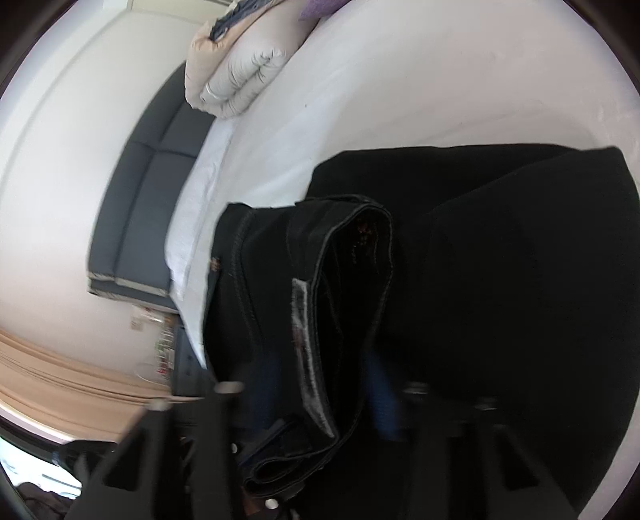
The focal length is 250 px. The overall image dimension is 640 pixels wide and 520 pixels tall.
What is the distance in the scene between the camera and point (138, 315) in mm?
1284

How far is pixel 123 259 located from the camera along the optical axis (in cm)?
113.5

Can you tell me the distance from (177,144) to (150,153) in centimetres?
20.7

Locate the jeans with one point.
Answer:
(500, 280)

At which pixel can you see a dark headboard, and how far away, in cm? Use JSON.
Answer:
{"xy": [140, 216], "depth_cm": 119.7}

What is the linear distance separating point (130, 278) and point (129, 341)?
18.23 inches

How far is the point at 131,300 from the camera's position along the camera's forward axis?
119.6 centimetres

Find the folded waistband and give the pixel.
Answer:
(320,320)

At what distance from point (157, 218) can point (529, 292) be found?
1.653 m

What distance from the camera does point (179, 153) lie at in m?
1.309

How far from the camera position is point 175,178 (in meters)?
1.309

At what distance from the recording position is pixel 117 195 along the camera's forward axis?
1085 mm

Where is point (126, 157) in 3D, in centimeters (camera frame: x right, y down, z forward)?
(-127.5, -75.6, 109.1)

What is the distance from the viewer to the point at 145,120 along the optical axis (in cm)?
112.8

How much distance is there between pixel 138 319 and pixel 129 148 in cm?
115.6

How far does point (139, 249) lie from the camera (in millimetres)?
1195

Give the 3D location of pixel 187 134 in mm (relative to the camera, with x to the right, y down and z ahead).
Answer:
(-918, -958, 1319)
